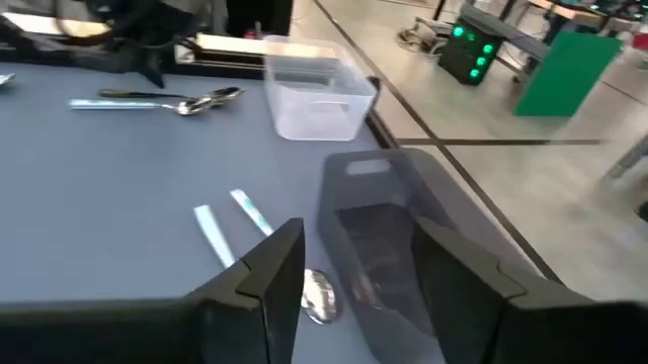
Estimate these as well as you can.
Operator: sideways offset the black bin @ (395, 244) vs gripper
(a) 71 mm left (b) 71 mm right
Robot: b
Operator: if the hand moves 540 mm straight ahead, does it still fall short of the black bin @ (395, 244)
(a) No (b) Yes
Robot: a
